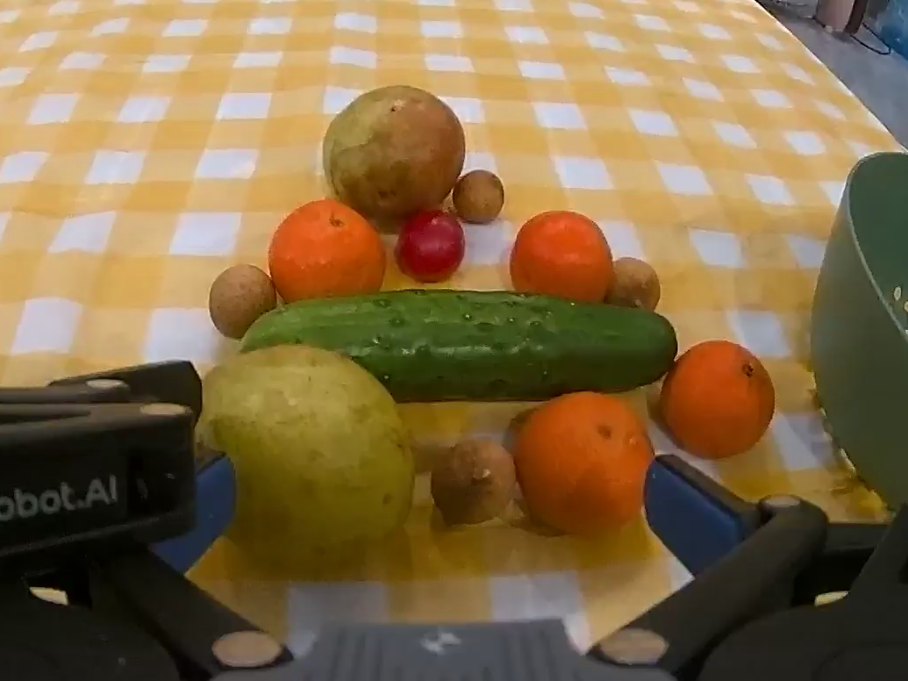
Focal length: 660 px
closer to camera: the yellow checked cloth or the cucumber?
Options: the cucumber | the yellow checked cloth
the cucumber
The cucumber width?
Options: 37 millimetres | 119 millimetres | 55 millimetres | 81 millimetres
37 millimetres
What's nearer the camera in this picture, the small red fruit at column 430, row 248 or the yellow-green fruit at column 312, row 434?
Options: the small red fruit | the yellow-green fruit
the yellow-green fruit
The cucumber: how long?
Options: 105 millimetres | 154 millimetres
154 millimetres
